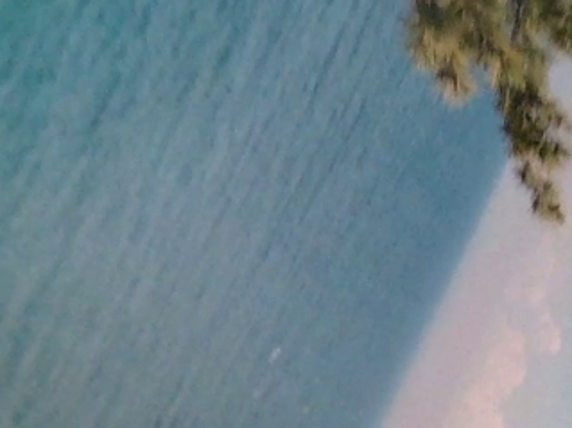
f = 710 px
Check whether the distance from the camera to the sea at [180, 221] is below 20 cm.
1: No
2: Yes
2
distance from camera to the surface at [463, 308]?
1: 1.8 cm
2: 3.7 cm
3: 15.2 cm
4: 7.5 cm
3
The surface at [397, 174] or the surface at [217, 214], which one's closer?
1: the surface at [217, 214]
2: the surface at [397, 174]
1
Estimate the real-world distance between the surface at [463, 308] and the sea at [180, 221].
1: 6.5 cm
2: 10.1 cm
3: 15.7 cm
1
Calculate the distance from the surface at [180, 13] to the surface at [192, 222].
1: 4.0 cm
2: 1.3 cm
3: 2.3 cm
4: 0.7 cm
1
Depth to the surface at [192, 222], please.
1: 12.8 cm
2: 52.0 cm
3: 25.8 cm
1
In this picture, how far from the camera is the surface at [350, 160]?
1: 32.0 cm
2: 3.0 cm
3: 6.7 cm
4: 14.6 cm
4
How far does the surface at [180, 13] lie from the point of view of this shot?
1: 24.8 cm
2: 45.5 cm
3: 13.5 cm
3
